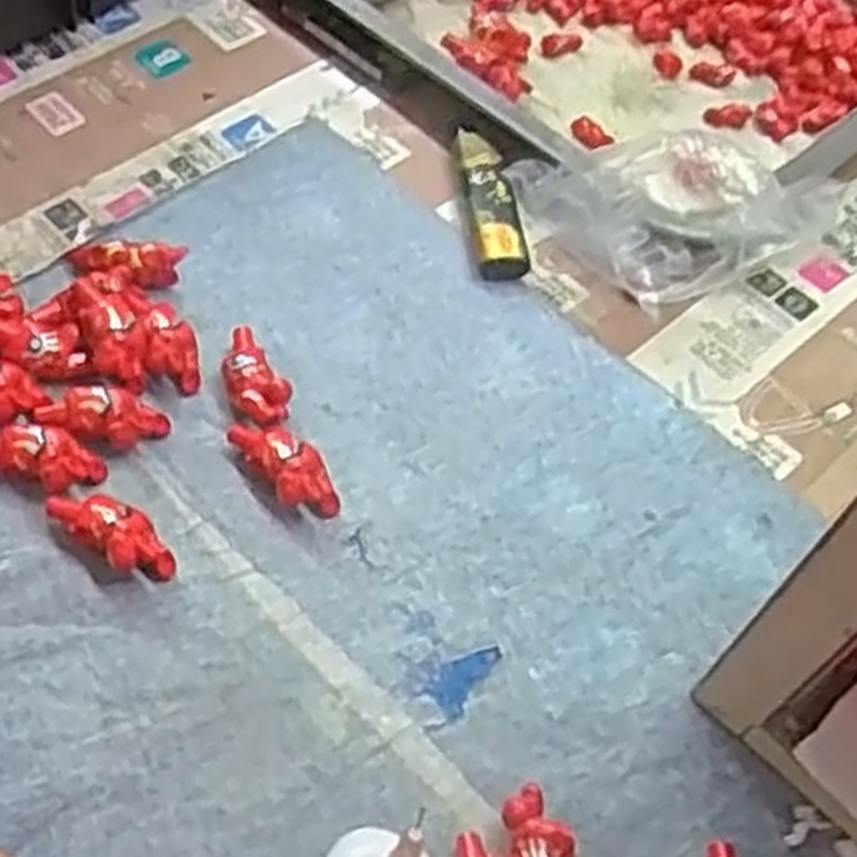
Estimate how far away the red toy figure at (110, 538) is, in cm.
36.3
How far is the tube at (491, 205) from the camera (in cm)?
45.4
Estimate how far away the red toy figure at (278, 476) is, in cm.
38.0
